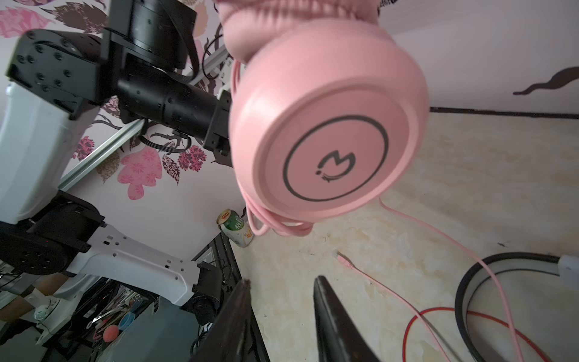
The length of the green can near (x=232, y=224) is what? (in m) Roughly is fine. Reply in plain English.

around 0.12 m

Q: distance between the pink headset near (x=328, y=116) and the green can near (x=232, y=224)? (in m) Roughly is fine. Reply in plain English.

~0.56 m

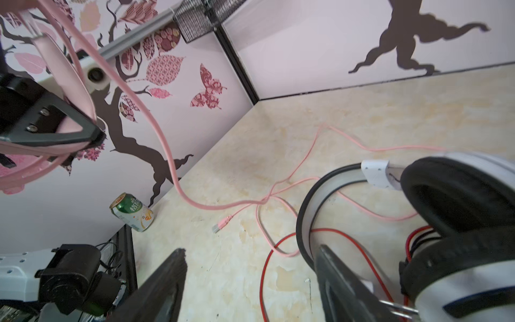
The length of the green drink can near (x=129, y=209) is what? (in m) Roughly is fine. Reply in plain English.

around 0.12 m

